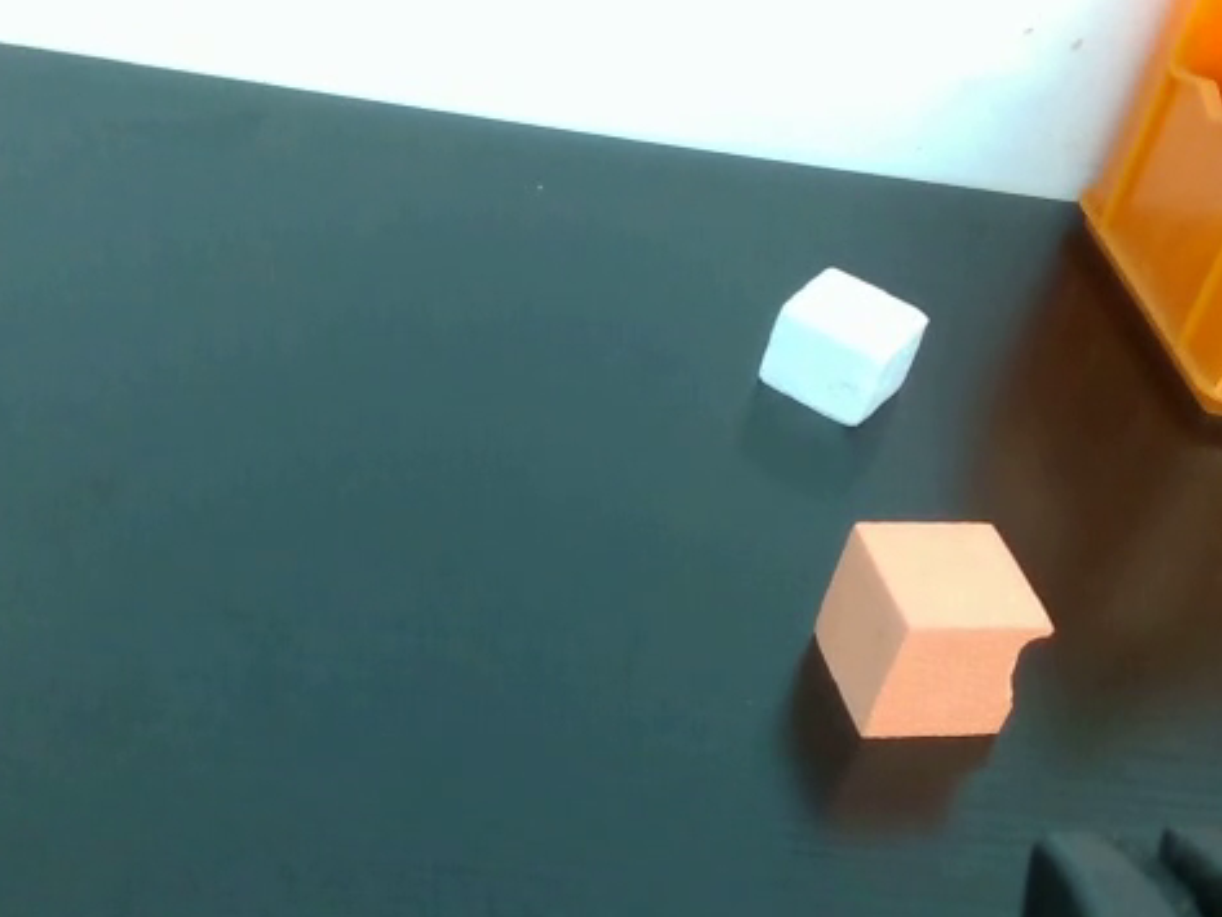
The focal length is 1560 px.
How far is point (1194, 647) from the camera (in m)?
0.429
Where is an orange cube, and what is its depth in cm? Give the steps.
Pixel: (933, 613)
Edge pixels: (817, 630), (1050, 630)
Span in pixels = 1050 - 817 = 233 px
Physical span ≈ 5.8 cm
Depth = focal length * physical span / span in pixels = 1560 * 5.8 / 233 = 38.8 cm
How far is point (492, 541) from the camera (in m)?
0.410
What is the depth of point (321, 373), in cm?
45.6
